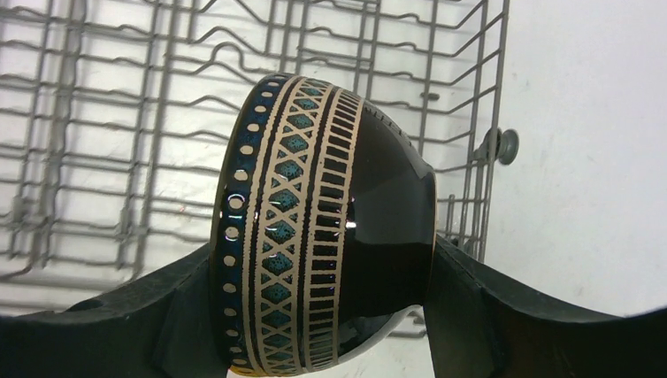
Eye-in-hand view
### Which one's nearer, point x=272, y=278 or point x=37, y=78?
point x=272, y=278

### From where the camera stands, is point x=115, y=227 or point x=267, y=90 closer?
point x=267, y=90

### In this picture, how far from the camera is point x=3, y=299 (cm)?
32.3

### Which is nearer to the camera, would you say: point x=387, y=311 or point x=365, y=18?
point x=387, y=311

### How far from point x=115, y=227 is point x=272, y=278 (cm)?
29.3

### Point x=365, y=18 is how far from point x=3, y=299 (cm)?
40.4

